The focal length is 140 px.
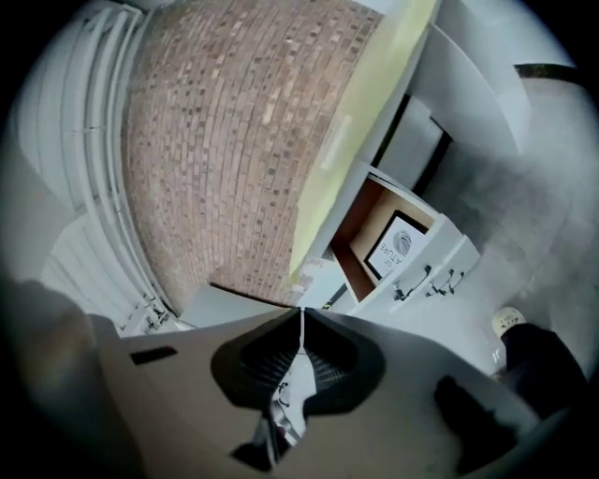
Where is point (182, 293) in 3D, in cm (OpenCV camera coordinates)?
(-193.5, 86.1, 177.3)

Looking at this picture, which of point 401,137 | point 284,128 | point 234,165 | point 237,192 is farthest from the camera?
point 237,192

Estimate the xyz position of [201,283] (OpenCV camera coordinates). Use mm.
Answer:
(-1301, 570, 1546)

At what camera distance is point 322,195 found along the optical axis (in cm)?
31.1

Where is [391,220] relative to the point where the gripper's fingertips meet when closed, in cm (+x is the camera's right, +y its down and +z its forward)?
(27.7, -11.2, 28.1)

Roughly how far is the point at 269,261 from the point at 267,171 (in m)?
0.766

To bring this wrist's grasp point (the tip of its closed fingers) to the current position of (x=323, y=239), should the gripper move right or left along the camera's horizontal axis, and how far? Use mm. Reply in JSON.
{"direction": "right", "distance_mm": 70}

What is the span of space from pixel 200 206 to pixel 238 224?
0.341m

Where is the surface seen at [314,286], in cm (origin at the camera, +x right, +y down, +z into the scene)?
(12.6, 49.6, 143.7)

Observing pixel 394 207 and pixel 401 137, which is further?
pixel 401 137

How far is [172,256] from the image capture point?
4.266ft

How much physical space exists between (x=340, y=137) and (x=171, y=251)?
6.144 feet

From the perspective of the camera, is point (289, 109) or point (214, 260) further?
point (214, 260)

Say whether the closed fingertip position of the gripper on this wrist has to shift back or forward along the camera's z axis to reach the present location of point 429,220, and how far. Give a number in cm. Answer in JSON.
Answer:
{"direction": "forward", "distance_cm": 17.6}

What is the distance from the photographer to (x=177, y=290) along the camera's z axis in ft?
5.703

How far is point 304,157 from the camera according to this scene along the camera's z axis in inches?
30.26

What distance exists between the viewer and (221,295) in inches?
55.71

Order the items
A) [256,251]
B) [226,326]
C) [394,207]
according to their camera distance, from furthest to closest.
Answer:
[256,251] → [394,207] → [226,326]

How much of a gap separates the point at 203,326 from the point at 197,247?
2.528 feet

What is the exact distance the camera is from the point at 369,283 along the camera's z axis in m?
0.427

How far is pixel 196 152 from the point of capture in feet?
2.376

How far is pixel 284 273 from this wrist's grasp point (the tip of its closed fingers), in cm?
127.1

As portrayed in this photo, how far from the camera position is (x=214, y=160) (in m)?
0.767

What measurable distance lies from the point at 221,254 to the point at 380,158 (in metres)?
1.453

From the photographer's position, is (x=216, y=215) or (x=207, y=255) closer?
(x=216, y=215)

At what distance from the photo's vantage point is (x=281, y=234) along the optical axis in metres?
1.084

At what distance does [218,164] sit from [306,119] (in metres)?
0.615
